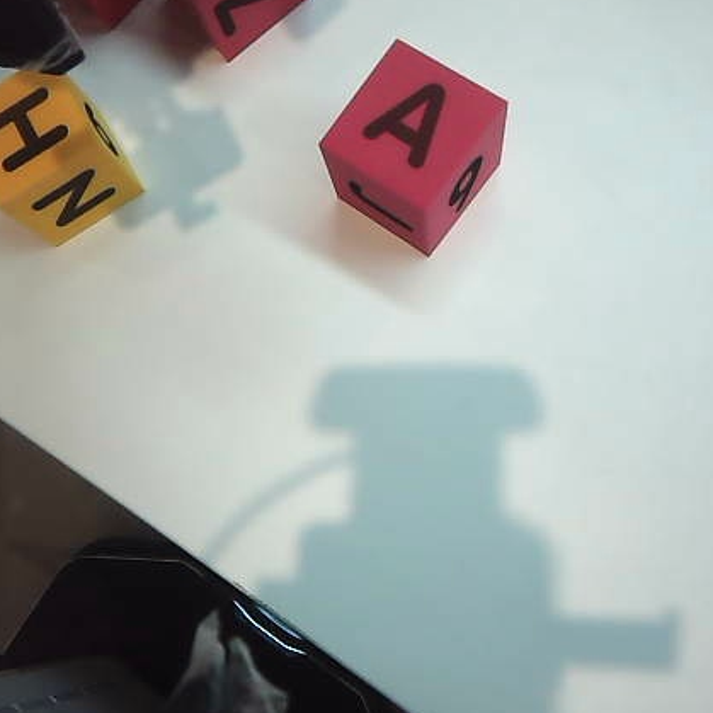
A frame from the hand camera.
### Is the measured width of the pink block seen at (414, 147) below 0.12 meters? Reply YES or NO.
YES.

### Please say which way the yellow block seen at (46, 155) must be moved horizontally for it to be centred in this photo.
right

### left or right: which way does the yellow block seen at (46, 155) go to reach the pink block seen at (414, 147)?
right

